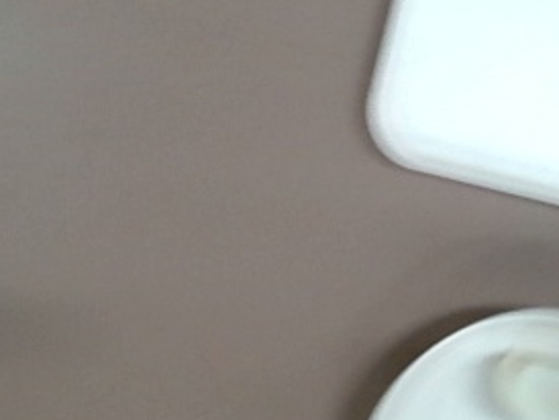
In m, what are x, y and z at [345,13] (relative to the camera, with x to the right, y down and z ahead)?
(0.037, -0.110, 0.447)

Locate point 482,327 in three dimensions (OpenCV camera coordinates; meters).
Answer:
(0.118, 0.068, 0.455)

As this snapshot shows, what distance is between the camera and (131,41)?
0.443m

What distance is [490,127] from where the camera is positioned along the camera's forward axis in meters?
0.453

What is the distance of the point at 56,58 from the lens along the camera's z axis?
0.441 m

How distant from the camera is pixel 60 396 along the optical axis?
46.0 centimetres

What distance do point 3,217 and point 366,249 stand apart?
0.684ft

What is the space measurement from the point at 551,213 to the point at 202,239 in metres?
0.206

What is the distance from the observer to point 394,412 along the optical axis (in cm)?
46.0

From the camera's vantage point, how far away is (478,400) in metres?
0.468

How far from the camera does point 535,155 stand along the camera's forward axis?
0.457 metres

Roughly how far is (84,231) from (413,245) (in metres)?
0.190

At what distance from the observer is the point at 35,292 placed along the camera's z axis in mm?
453

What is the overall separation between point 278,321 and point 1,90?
20.4 centimetres

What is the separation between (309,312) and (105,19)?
0.664ft

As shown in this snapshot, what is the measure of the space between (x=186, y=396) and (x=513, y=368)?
7.64 inches

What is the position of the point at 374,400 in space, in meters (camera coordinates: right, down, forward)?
(0.057, 0.115, 0.473)

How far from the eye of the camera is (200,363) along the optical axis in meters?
0.464
